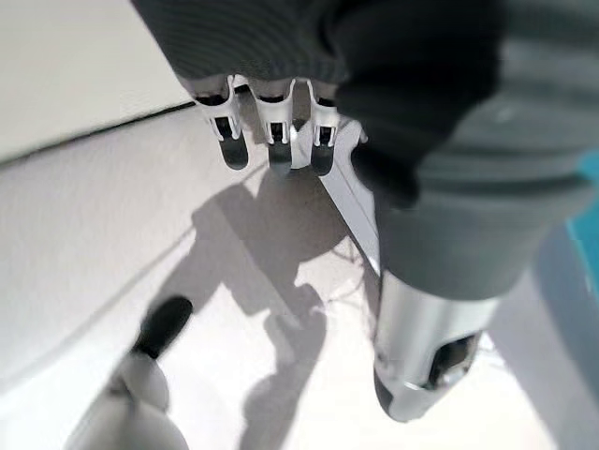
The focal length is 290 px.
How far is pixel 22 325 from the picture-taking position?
50.7 centimetres

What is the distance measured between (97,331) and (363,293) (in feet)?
1.953

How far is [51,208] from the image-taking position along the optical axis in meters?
0.544

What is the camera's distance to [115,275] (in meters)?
0.572

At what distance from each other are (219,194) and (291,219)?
179 mm

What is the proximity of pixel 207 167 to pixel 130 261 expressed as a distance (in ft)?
0.834

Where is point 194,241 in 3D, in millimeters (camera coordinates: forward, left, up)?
(629, 216, 10)

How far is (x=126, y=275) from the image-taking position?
0.579 metres

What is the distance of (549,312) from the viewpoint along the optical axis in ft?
1.279

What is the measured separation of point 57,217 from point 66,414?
0.358 meters

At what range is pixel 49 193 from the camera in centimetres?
54.5

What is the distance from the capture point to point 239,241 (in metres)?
0.662

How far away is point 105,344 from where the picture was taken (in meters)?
0.553

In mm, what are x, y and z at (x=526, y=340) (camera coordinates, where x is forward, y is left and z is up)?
(450, -362, -147)

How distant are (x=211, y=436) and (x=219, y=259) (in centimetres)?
37.0

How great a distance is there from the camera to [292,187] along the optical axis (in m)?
0.712

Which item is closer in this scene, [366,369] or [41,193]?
[41,193]

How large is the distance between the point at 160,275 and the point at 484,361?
0.654m

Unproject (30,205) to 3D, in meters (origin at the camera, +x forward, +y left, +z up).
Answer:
(0.533, 0.477, 0.072)
